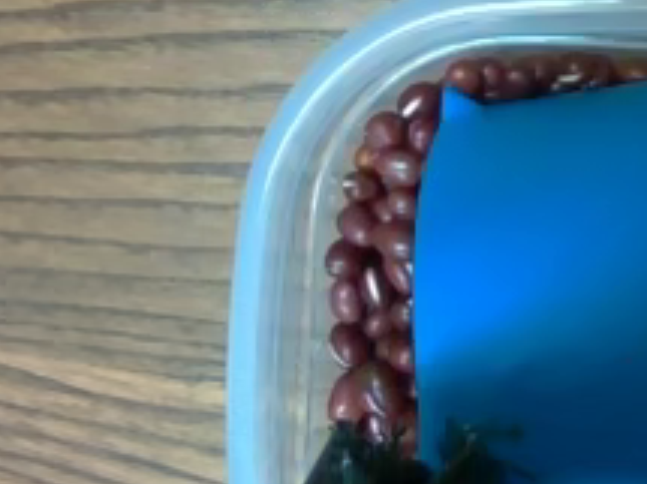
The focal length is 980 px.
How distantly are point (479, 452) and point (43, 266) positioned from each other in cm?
17.7

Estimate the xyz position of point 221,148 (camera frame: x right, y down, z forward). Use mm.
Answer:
(-22, -21, 223)

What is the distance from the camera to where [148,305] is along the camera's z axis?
23.6 cm

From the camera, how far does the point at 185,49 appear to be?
0.221m

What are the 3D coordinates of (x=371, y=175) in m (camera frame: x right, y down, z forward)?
(0.008, -0.010, 0.151)

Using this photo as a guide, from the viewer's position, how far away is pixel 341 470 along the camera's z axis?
85 millimetres

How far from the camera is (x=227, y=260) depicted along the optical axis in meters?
0.227

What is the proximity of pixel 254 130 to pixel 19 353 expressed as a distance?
3.29 inches

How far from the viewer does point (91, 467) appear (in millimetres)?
250

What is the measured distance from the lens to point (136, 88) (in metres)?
0.227

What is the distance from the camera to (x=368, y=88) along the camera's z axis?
0.461 feet

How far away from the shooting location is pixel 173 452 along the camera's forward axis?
0.791 feet

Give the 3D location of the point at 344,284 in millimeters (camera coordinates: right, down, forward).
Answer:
(4, 6, 155)

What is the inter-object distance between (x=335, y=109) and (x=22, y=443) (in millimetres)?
153

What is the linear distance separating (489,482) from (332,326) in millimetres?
78

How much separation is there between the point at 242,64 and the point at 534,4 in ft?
0.323

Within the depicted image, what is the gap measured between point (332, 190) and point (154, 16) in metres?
0.094

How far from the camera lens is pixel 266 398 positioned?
0.488 ft
